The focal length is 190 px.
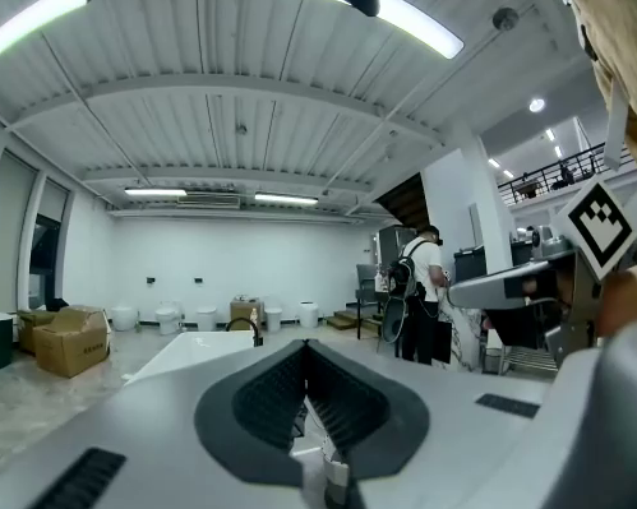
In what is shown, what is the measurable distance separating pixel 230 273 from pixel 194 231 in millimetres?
1270

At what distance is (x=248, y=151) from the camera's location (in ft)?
7.904

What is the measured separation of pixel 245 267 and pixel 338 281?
232.2 centimetres

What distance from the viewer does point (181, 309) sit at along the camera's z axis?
345.9cm

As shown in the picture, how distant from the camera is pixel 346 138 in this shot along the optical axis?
7.600 feet

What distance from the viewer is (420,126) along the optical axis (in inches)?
77.74

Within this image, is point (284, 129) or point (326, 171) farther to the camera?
point (326, 171)

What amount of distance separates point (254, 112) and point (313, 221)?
3045 millimetres

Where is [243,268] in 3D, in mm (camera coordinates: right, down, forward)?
(-1680, 322, 4119)

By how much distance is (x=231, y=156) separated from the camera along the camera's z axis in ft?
8.096

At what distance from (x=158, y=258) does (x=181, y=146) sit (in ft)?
8.876

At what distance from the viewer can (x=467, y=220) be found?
2915 millimetres

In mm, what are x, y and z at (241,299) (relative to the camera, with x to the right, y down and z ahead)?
(-1608, 958, 3844)

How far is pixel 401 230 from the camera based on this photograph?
11.361ft

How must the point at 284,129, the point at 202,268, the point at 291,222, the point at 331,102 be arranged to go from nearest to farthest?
the point at 331,102 → the point at 284,129 → the point at 202,268 → the point at 291,222

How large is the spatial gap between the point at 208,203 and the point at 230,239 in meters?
0.989

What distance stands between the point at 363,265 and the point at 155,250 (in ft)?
16.510

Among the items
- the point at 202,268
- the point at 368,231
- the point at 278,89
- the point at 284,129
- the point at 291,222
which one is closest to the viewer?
the point at 278,89

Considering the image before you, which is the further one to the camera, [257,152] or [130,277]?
[130,277]

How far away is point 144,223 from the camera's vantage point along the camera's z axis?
3.386 m

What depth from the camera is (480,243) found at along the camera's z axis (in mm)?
2817

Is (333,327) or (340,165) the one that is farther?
(333,327)

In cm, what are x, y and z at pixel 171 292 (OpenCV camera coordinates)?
(-317.0, 86.1, 350.0)
